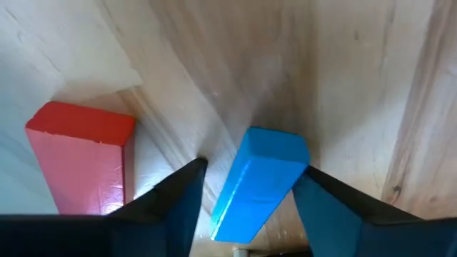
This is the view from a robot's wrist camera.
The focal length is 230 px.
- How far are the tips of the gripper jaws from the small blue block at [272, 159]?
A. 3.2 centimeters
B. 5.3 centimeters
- A.
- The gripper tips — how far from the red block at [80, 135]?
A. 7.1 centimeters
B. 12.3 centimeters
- A.
